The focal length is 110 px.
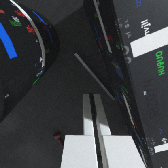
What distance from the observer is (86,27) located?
112 millimetres

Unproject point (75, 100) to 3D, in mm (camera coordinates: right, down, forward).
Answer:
(-13, 23, 151)

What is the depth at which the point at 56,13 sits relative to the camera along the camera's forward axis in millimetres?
106

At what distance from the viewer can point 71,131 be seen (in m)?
0.178

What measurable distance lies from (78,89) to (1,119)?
10.9 cm

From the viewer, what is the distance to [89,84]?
0.142m

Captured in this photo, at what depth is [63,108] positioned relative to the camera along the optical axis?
6.18 inches

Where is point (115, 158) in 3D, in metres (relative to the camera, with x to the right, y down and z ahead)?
(0.016, 0.037, 0.055)

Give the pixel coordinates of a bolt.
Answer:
[58,136]

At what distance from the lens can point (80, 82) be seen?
0.140 metres

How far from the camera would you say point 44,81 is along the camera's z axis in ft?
0.450

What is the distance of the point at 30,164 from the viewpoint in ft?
0.702
